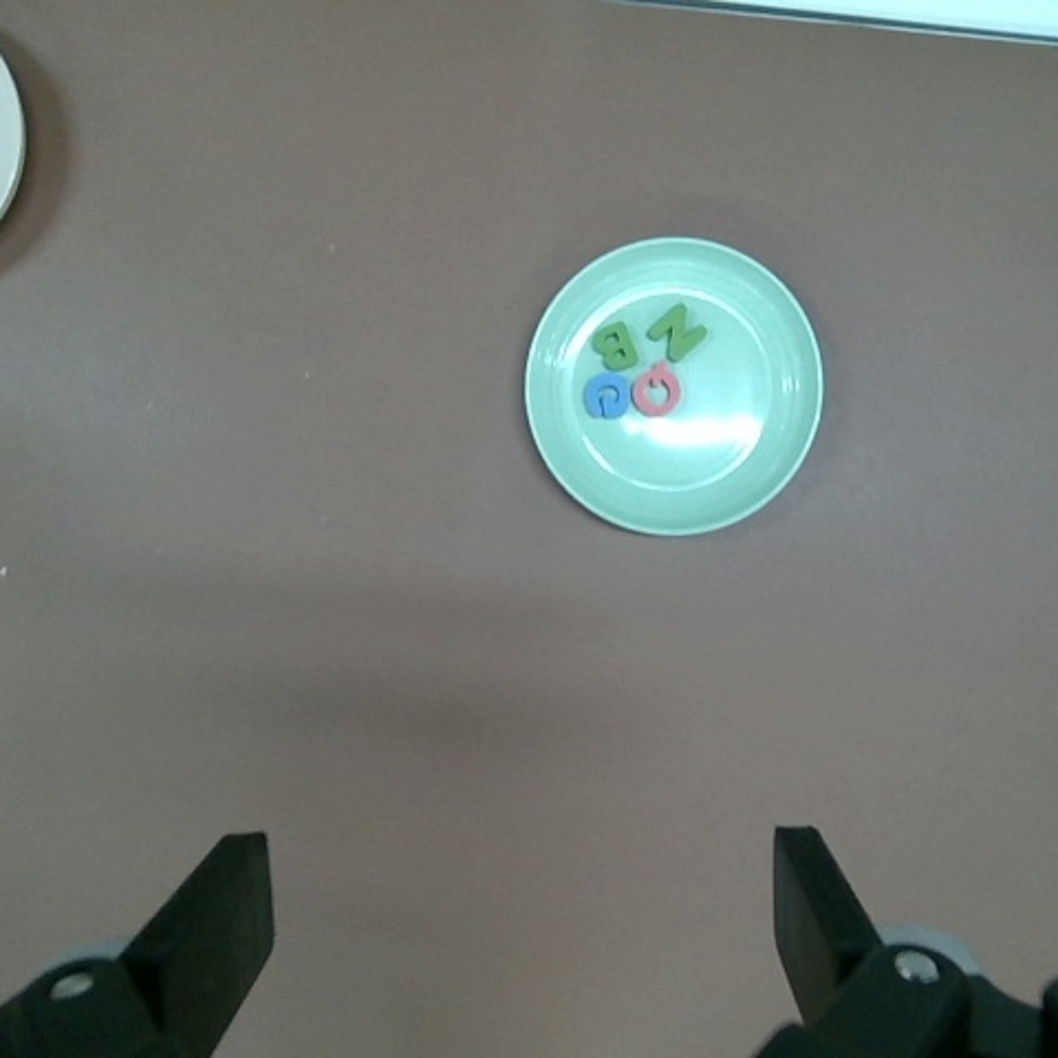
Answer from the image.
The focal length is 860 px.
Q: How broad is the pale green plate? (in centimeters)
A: 19.7
